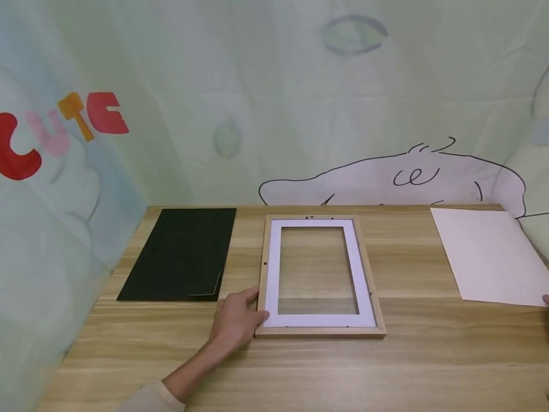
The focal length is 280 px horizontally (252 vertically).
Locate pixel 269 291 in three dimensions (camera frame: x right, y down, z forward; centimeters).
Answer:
(-0.9, 19.4, 57.1)

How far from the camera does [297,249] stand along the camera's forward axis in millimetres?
654

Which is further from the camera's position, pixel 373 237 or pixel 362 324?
pixel 373 237

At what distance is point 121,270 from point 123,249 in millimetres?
66

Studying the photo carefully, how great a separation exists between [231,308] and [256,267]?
18.2cm

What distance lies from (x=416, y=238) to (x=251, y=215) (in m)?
0.425

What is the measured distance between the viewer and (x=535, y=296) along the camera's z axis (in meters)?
0.550

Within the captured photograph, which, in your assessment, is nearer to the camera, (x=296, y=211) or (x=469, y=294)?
(x=469, y=294)

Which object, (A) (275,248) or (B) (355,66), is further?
(A) (275,248)

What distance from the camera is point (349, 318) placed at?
523 mm

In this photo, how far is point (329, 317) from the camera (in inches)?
20.70

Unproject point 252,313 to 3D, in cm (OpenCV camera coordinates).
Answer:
(-3.7, 20.7, 48.6)

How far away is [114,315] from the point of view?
0.563 metres

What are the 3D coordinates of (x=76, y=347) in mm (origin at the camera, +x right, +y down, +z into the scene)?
(-357, 283, 523)

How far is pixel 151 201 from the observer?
2.541 ft

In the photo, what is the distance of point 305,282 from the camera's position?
59.3 centimetres

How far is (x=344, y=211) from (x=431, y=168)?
0.814 feet

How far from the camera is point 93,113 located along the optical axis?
58.1cm

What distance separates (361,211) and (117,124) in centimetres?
61.6

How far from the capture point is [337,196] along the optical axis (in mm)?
752

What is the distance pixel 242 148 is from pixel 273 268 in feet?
1.026
